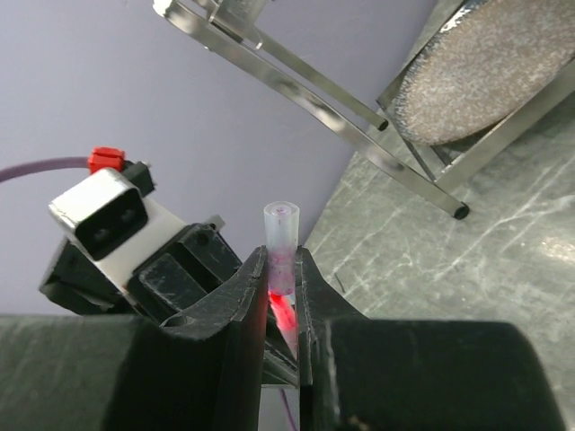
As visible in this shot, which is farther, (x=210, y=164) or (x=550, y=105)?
(x=210, y=164)

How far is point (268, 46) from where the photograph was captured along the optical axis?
52.7 cm

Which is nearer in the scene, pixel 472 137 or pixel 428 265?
pixel 472 137

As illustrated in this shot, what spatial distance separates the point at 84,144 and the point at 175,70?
0.627 ft

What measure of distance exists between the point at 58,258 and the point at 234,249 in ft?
1.552

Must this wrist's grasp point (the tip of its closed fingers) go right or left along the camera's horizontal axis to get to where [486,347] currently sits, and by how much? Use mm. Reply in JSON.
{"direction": "right", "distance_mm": 23}

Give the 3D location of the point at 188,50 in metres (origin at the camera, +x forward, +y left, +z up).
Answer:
(0.572, 0.173, 0.266)

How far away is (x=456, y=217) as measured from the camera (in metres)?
0.456

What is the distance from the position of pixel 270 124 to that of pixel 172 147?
18.1cm

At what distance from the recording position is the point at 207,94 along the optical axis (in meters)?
0.604

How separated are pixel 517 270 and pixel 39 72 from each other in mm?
695

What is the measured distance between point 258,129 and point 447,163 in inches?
13.35

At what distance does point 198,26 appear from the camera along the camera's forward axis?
0.313m

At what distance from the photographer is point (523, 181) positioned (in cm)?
40.7

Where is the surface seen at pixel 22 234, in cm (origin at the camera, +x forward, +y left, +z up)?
(58.4, 45.6, -3.6)

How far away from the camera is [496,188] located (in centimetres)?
43.1

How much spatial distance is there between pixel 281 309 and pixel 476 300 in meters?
0.327

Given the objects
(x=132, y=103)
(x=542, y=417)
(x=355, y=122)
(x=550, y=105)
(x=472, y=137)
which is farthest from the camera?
(x=355, y=122)

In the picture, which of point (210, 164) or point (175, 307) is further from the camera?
point (210, 164)

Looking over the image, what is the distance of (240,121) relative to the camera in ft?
2.092

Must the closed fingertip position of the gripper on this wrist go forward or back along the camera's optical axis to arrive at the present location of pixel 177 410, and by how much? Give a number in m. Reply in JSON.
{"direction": "back", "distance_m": 0.101}

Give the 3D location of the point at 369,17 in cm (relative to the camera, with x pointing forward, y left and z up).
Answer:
(65.6, -14.1, 36.7)

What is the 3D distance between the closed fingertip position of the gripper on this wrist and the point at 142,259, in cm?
11.6

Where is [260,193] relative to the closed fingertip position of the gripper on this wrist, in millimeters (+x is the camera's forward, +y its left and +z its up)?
(547, 60, 58)

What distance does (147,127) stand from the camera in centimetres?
59.1

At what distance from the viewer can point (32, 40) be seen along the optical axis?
0.508 metres

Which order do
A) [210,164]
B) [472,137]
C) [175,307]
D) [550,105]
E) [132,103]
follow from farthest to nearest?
1. [210,164]
2. [132,103]
3. [472,137]
4. [550,105]
5. [175,307]
